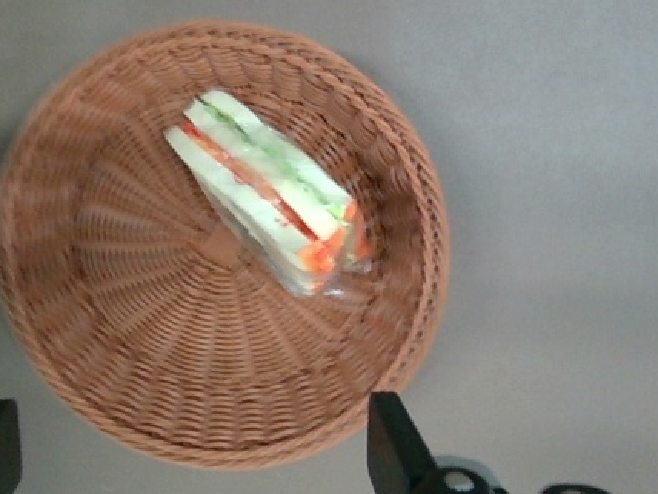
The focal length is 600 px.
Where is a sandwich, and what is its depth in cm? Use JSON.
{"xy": [266, 190], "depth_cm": 31.3}
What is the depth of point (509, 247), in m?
0.43
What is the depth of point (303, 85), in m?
0.38
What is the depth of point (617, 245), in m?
0.42
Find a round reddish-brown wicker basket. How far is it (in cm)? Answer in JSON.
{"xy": [171, 347], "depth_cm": 43.5}
